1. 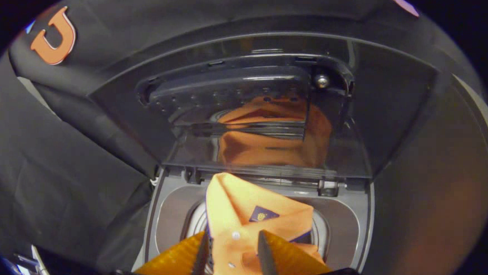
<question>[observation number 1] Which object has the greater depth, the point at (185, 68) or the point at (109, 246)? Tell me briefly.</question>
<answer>the point at (109, 246)</answer>
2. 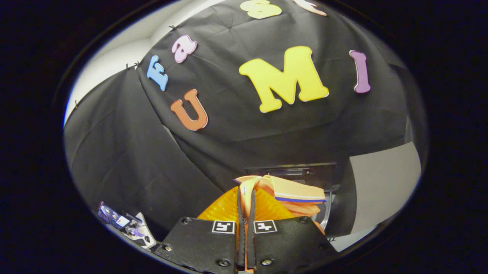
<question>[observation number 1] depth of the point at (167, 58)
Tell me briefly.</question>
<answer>Somewhere near 0.122 metres.</answer>
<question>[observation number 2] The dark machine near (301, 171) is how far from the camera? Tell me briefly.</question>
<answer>Approximately 0.394 metres.</answer>
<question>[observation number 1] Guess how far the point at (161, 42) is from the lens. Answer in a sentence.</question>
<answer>I'd estimate 0.376 metres.</answer>
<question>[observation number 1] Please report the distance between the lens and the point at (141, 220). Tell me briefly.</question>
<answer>Depth: 1.102 metres.</answer>
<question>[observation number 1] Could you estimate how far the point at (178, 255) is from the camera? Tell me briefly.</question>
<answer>Looks like 0.085 metres.</answer>
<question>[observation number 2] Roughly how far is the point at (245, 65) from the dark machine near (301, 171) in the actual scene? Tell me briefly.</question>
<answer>About 0.588 metres.</answer>
